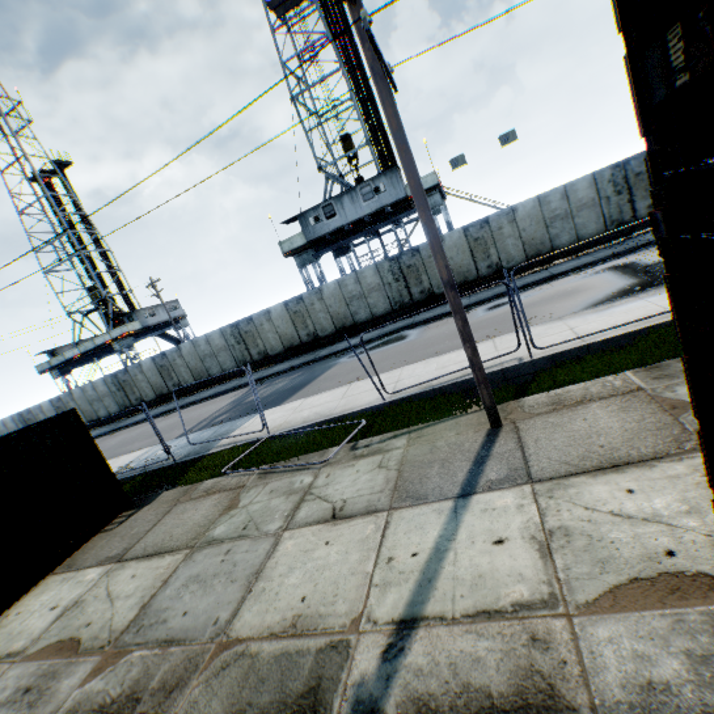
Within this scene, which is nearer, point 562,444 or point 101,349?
point 562,444

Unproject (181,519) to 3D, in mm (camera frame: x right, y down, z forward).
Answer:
(-3848, 3574, 8868)

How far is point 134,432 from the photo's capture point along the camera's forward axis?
2397 centimetres

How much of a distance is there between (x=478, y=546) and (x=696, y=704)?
2266 millimetres

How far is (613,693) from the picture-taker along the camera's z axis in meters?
2.93

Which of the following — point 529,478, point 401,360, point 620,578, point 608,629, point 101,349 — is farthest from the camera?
point 101,349

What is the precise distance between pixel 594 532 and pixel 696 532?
854mm

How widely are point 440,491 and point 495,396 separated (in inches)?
143

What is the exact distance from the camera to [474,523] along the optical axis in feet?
17.2

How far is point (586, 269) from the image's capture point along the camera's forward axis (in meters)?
18.4

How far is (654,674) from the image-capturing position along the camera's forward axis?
2966 millimetres

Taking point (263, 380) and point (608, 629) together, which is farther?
point (263, 380)

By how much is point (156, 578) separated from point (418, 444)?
17.0ft

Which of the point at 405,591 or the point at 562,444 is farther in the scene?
the point at 562,444

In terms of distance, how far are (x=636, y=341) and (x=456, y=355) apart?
15.8 feet

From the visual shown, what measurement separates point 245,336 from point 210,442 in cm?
1340

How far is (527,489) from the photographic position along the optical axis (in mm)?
5503

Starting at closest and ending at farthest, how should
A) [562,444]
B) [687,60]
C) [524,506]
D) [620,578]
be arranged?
[687,60] < [620,578] < [524,506] < [562,444]

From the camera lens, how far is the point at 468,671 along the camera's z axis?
3.46 m

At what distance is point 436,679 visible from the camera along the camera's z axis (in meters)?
3.49

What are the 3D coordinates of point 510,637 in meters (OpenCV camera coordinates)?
(1.36, 2.51, 3.62)

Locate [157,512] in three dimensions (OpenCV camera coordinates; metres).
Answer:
(-4.81, 3.78, 9.78)

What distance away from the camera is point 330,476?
26.6 feet
